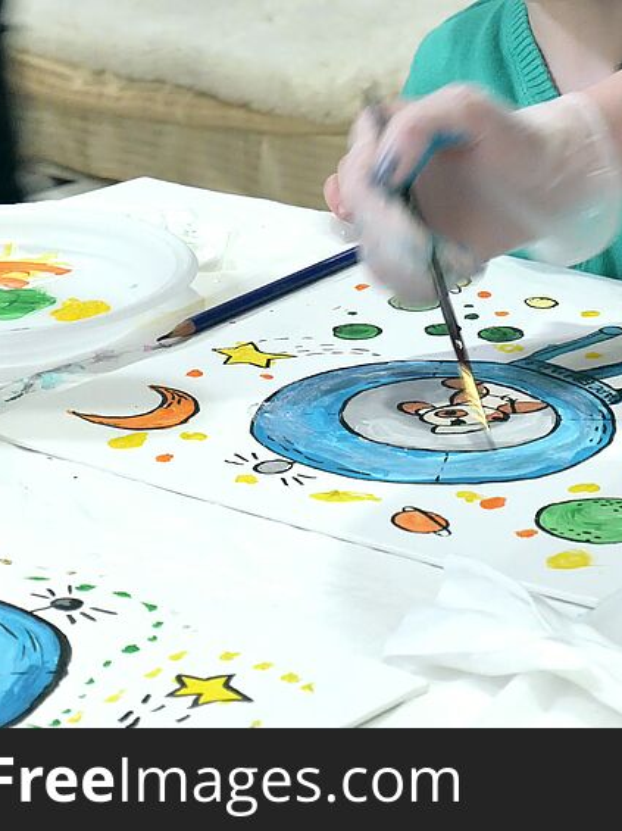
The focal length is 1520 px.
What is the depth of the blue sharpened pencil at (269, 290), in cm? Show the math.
Edge pixels: (157, 341), (357, 256)
Physical size across the line of sight ~ 13.8 cm
Size in the image = sqrt((357 - 157)**2 + (341 - 256)**2) = 217 px
Distance from the camera = focal length * physical size / size in the image = 1520 * 13.8 / 217 = 96.7 cm
